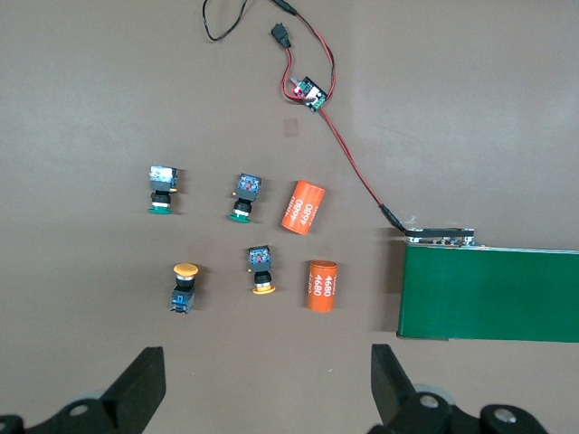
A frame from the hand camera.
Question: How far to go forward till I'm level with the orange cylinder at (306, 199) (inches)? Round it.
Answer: 16in forward.

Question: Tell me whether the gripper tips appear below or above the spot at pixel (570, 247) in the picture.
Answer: Below.

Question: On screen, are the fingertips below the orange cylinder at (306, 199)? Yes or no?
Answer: Yes.

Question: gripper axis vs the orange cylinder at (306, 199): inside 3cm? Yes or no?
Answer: No

